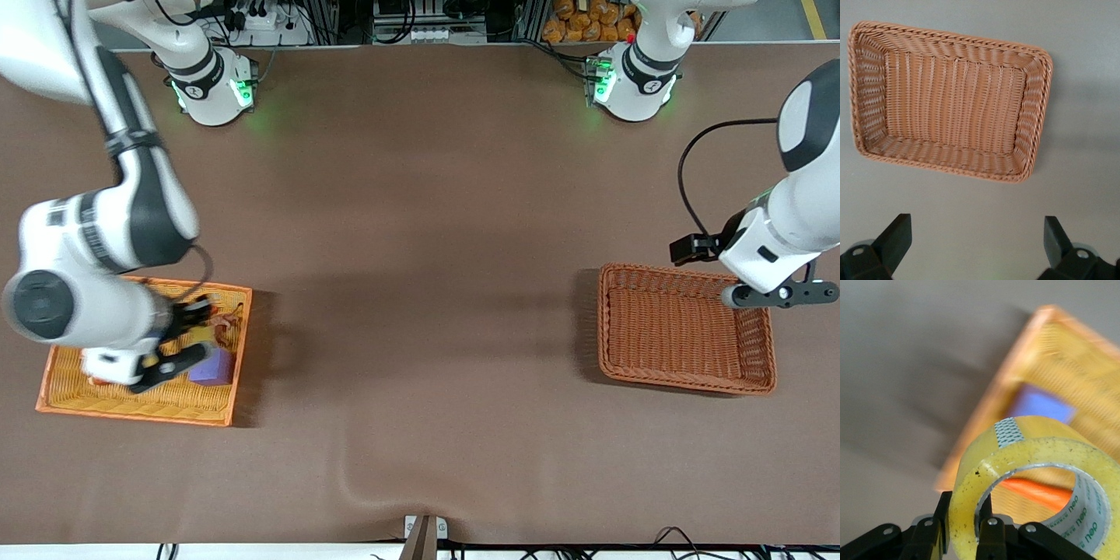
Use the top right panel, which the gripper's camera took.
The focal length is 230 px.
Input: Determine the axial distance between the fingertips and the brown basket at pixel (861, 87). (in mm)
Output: approx. 255mm
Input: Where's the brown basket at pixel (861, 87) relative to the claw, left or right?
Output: left
